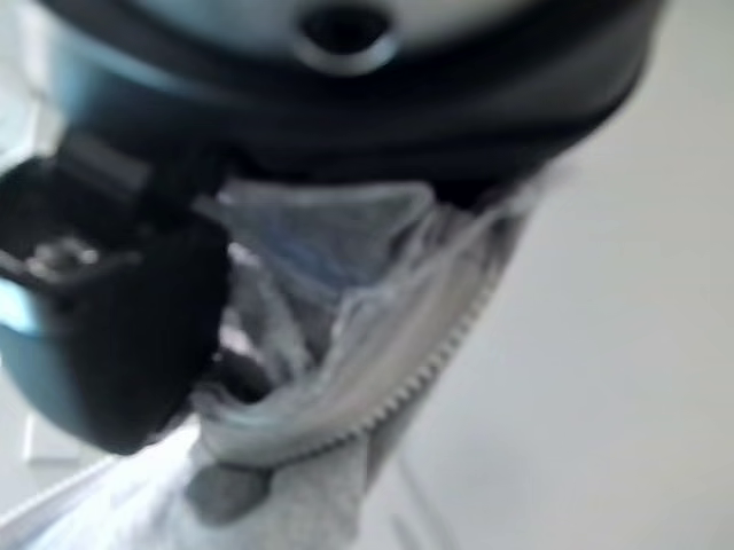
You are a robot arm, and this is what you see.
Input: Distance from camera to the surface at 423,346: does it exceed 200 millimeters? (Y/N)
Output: N
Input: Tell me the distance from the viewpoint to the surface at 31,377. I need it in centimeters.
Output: Roughly 6 centimeters
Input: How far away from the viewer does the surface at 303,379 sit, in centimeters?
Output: Roughly 8 centimeters
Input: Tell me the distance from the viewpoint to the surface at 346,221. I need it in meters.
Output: Roughly 0.07 meters
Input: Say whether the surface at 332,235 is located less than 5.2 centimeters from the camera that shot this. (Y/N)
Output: N
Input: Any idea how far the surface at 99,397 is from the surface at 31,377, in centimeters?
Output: Roughly 1 centimeter
